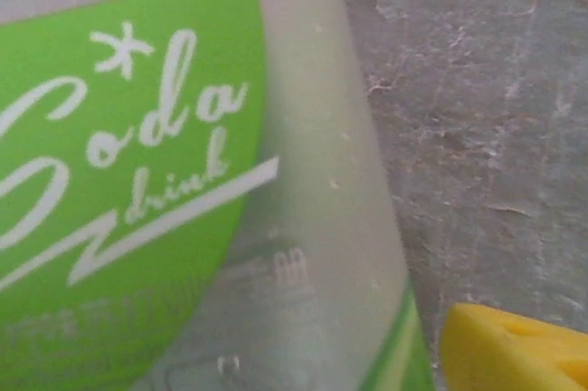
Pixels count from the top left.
Quick one: left or right to back the gripper off from the bottle?
right
Looking at this image, would you say the green label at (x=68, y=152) sits within 10 centimetres of the gripper's fingertips in a direct line?
Yes.
I need the gripper to get away from the bottle. In the image, should it go down or up?
down
